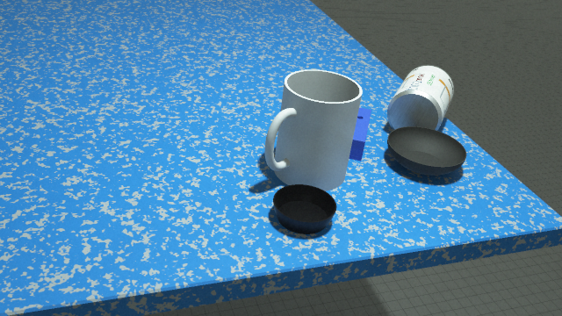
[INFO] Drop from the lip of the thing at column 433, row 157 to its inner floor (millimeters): 25
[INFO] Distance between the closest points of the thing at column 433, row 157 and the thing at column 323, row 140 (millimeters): 60
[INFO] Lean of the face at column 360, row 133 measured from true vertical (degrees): 90
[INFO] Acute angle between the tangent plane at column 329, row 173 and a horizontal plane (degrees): 90
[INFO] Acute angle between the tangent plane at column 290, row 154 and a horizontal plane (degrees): 89
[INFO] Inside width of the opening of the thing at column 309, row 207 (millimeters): 65
